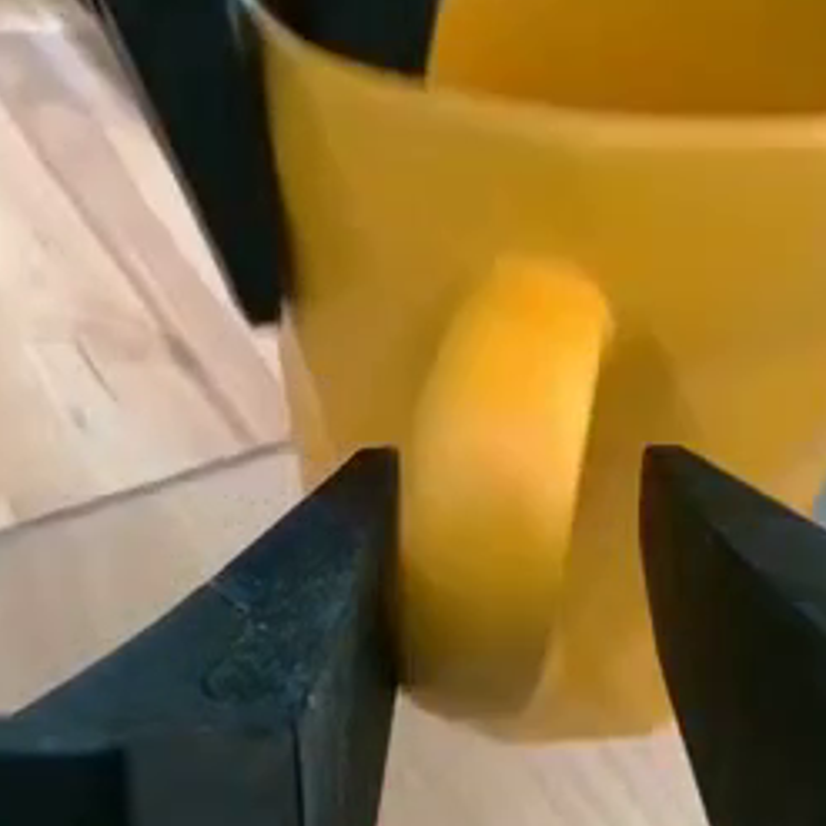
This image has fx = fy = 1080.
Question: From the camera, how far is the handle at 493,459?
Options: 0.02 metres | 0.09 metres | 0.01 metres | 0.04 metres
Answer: 0.09 metres

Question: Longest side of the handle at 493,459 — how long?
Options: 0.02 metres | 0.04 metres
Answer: 0.04 metres

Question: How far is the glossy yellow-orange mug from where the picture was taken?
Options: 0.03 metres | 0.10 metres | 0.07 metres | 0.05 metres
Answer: 0.10 metres

